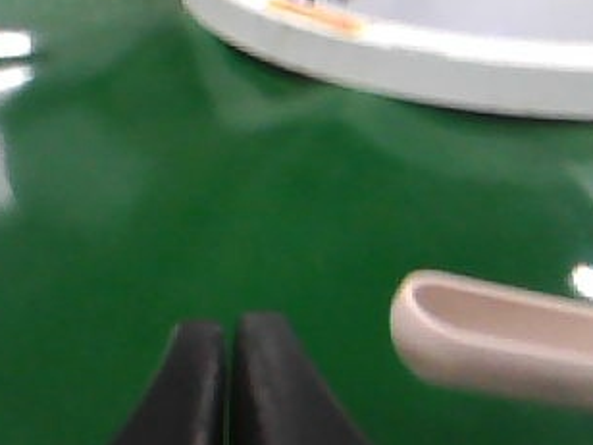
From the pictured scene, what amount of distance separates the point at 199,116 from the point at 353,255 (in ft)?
0.576

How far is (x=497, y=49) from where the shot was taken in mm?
588

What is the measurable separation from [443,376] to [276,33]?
42.6 centimetres

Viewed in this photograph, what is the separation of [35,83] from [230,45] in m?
0.148

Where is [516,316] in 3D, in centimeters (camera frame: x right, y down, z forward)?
(5.9, 2.5, 26.6)

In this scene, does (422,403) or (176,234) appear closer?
(422,403)

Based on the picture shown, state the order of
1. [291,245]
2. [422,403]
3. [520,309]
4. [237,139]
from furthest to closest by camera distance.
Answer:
1. [237,139]
2. [291,245]
3. [422,403]
4. [520,309]

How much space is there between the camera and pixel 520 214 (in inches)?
19.20

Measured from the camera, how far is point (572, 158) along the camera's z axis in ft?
1.784

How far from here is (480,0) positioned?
112.7cm

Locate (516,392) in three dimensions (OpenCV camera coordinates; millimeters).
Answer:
(55, 42, 249)

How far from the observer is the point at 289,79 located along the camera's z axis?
63.2 centimetres

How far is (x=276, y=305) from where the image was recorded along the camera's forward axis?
41.4 cm

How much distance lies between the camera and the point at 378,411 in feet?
1.178

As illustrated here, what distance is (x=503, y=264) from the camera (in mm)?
448

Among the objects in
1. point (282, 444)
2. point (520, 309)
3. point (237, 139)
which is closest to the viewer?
point (282, 444)

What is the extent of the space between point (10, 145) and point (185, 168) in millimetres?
106

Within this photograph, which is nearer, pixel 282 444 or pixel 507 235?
pixel 282 444

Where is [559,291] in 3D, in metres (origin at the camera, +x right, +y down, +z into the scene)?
(0.114, 0.030, 0.430)

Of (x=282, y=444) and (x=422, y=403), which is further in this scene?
(x=422, y=403)

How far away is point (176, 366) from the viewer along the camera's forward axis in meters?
0.106

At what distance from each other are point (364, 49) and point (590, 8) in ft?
1.965

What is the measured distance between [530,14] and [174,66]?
61.3 cm
